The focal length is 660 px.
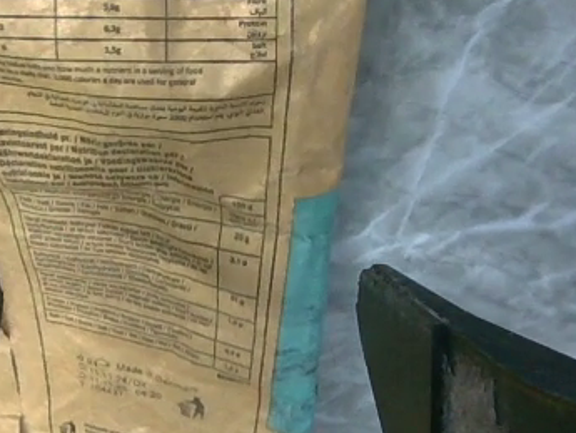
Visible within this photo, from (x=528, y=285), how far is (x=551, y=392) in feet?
0.383

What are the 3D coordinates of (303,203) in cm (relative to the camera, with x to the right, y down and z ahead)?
(0.3, -0.3, 15.1)

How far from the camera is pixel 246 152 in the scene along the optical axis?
0.469 feet

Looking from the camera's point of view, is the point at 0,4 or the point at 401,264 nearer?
the point at 0,4

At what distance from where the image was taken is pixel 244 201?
151mm

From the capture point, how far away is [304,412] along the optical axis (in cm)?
19.5

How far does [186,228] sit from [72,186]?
0.096ft

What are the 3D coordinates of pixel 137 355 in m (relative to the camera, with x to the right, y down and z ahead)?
(-0.046, 0.042, 0.196)

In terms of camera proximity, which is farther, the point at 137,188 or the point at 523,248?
the point at 523,248

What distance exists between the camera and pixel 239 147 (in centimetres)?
14.2

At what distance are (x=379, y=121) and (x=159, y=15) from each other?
0.215 feet

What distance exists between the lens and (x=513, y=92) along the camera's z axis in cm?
16.2

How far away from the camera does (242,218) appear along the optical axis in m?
0.155

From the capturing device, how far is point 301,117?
139mm

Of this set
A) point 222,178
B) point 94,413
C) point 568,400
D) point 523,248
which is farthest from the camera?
point 94,413

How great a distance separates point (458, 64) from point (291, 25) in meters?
0.050

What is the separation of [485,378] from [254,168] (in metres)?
0.071

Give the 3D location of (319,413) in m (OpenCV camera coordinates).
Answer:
(0.010, 0.065, 0.222)

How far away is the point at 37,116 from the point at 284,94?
5.4 cm

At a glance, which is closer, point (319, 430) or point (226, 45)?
point (226, 45)

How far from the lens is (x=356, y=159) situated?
17.2 cm

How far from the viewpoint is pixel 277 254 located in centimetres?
16.0

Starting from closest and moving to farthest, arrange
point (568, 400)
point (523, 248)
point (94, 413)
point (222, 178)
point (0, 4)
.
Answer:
point (568, 400) → point (0, 4) → point (222, 178) → point (523, 248) → point (94, 413)
